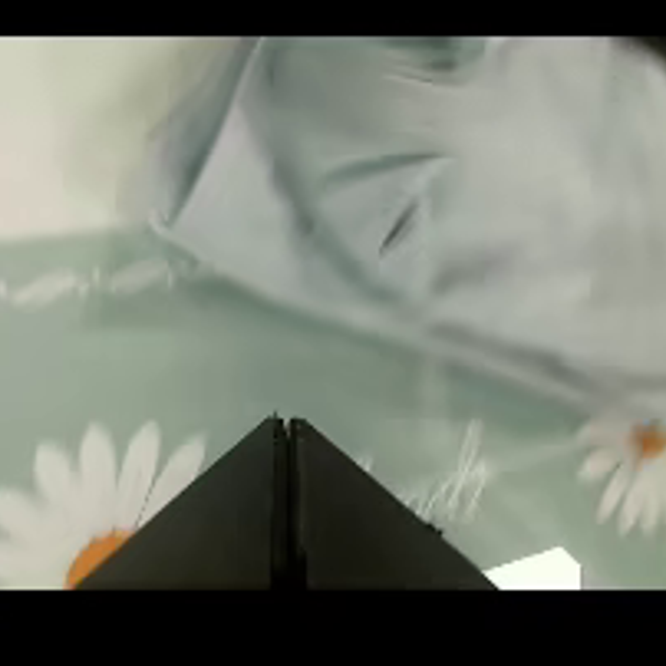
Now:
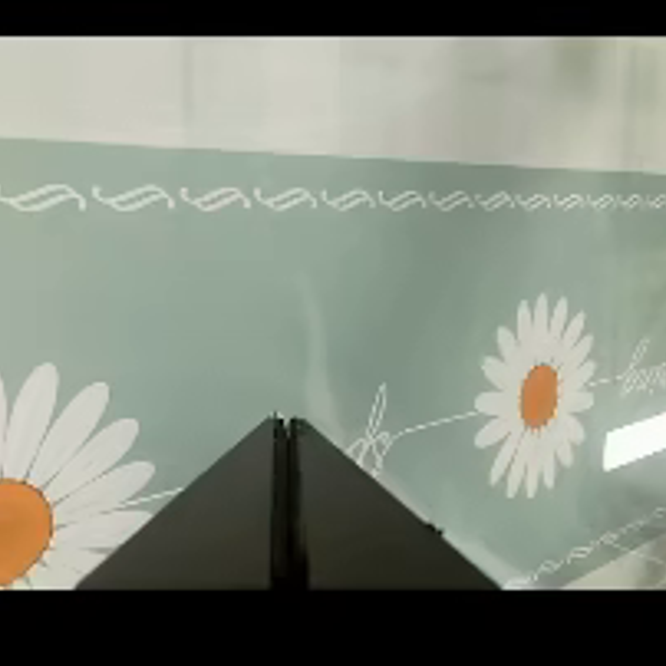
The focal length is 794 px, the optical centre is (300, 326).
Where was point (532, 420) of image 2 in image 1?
[644, 453]
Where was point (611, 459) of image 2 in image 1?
out of view
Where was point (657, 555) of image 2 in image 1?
out of view
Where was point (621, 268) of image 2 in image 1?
out of view
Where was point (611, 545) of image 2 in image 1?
out of view
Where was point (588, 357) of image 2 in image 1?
out of view
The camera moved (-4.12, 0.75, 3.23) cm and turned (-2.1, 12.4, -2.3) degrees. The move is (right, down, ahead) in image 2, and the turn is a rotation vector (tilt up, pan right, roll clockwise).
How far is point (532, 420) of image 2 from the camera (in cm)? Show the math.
Same point in image 1: (644, 453)
Lens distortion: small
With the camera's turn undone = (644, 453) rotated by (2.1, -12.4, 2.3) degrees = (449, 425)
Disparity in x = 449 − 532 = -83 px
Pixels from centre = 449 − 300 = 149 px
Depth = (focal length × move right − pixels from centre × move ahead) / disparity = (794 × (-4.12) − 149 × 3.23) / (-83) = (-3271.28 − 481.27) / (-83) = -3752.55 / (-83) = 45.2 cm
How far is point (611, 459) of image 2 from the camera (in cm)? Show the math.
Same point in image 1: out of view, so can't triangulate
Estimated depth ≈ 51.6 cm
